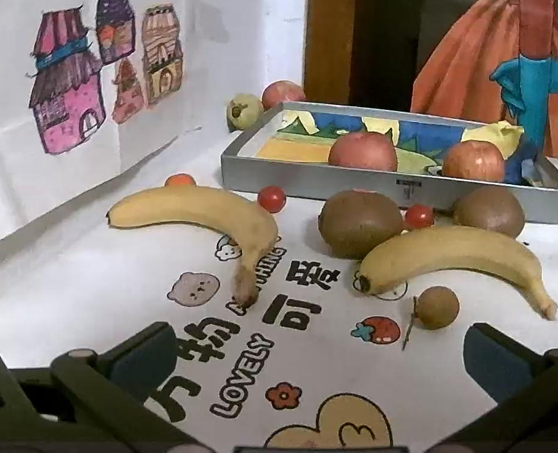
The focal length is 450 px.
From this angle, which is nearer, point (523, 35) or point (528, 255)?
point (528, 255)

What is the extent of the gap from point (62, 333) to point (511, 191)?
0.39m

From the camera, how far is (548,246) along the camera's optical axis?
0.36 metres

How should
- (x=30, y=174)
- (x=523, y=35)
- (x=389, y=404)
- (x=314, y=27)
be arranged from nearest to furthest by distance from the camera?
(x=389, y=404), (x=30, y=174), (x=314, y=27), (x=523, y=35)

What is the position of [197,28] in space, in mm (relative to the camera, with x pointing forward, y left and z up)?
(494, 101, 236)

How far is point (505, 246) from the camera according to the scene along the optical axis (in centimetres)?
31.5

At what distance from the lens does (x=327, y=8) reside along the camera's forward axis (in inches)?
25.82

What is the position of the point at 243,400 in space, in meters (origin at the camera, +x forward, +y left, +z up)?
(0.224, 0.020, -0.092)

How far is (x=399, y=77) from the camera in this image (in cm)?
88.1

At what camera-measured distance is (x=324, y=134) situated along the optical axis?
2.038 feet

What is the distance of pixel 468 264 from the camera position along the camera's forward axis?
324mm

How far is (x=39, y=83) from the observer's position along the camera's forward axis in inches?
11.43

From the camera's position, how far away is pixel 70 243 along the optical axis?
0.35 metres

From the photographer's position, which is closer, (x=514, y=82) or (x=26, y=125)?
(x=26, y=125)

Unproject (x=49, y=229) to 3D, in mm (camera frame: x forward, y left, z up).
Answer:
(331, 188, -3)

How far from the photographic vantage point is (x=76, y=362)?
0.299 ft

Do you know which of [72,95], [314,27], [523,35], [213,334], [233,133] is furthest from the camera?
[523,35]

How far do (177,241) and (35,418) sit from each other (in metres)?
0.30

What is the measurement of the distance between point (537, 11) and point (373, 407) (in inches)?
34.30

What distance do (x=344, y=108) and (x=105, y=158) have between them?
38.2cm

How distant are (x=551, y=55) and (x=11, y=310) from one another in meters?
0.98

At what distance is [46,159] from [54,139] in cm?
1.7

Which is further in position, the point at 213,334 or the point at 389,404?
the point at 213,334
